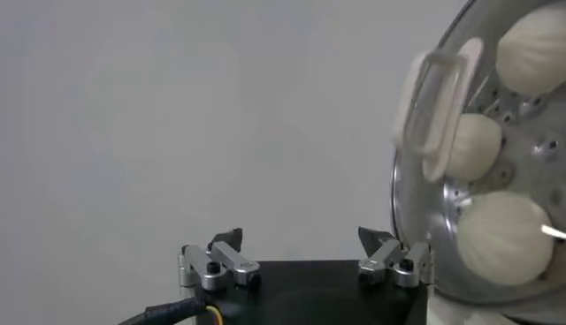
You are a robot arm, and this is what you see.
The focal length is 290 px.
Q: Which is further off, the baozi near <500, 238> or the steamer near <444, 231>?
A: The steamer is the farther one.
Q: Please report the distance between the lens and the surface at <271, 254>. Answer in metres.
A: Approximately 0.648 metres.
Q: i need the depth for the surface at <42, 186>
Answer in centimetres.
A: About 62.7 centimetres.
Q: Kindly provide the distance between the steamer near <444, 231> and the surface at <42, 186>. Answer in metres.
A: Around 0.773 metres.
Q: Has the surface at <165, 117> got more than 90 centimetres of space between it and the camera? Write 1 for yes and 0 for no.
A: 0
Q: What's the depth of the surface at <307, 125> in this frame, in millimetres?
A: 605 millimetres.
